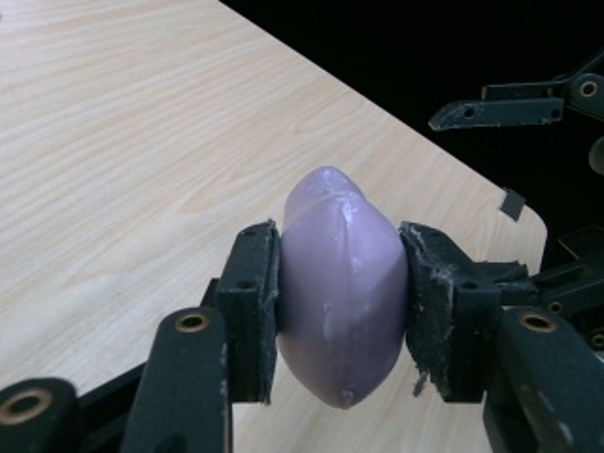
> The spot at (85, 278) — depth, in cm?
It's 23.3cm away.
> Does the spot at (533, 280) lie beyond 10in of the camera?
No
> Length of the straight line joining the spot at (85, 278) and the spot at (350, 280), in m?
Around 0.202m, point to point.
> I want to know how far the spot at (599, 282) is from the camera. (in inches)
About 6.0in from the camera.
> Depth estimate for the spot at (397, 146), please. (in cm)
42.7cm.
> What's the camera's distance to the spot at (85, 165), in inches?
11.2in.
